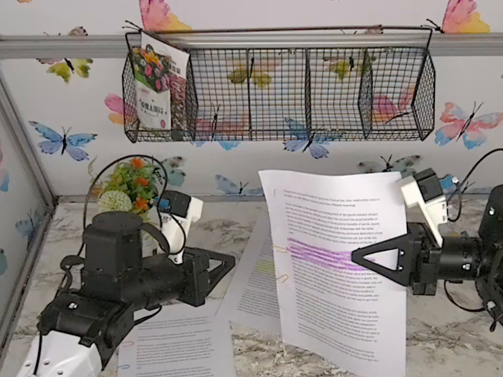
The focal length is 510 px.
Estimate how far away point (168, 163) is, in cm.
119.9
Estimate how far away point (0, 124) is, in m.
1.066
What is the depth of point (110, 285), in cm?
58.0
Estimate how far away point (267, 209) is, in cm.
74.3
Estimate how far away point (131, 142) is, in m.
0.961
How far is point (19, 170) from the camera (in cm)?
115.0
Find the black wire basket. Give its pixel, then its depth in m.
(252, 85), 1.001 m
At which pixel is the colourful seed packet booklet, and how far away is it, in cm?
(154, 77), 91.4 cm
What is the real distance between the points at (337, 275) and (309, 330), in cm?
13.4
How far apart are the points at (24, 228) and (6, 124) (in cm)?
24.2
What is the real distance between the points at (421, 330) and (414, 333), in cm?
1.6
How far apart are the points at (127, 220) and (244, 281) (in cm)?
50.8
